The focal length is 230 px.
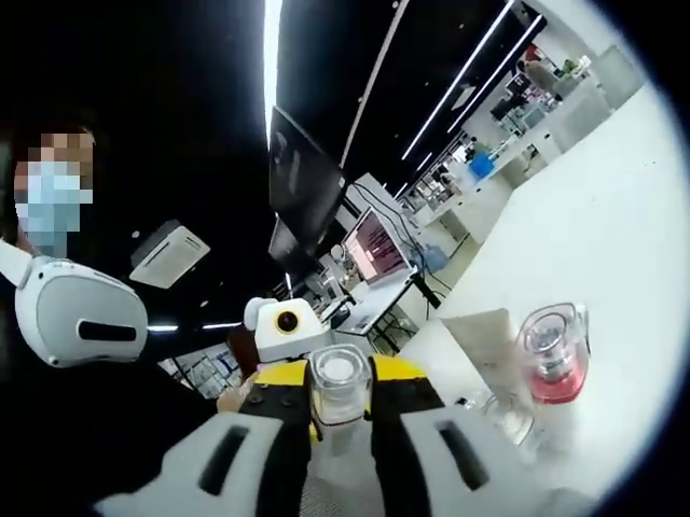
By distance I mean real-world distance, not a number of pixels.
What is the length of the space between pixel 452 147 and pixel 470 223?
3.369 m

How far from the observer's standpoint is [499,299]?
0.389 meters

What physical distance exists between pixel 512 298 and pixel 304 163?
2.022 ft

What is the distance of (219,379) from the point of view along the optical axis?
421.3 cm

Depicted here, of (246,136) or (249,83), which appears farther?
(246,136)

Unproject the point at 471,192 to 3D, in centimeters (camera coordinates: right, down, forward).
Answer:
(156.8, -80.0, 236.2)

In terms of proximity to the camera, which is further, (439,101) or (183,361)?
(183,361)

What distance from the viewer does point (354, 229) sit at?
2.764 feet

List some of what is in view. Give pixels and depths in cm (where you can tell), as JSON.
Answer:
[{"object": "pink bottle", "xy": [553, 361]}, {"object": "white card", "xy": [482, 336], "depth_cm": 11.6}, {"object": "white table", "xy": [603, 215]}]

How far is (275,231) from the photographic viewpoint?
1.595 meters

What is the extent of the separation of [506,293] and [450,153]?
5.801 m

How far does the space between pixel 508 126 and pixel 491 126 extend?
1.729 ft

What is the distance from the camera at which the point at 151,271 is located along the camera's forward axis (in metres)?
2.065

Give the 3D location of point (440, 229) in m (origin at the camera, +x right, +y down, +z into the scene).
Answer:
(1.653, -0.474, 3.578)

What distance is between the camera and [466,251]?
3.126 meters

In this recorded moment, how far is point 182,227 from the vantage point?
2.040 m

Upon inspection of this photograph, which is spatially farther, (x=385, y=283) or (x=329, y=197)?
(x=385, y=283)

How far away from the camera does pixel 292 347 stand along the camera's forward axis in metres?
0.228
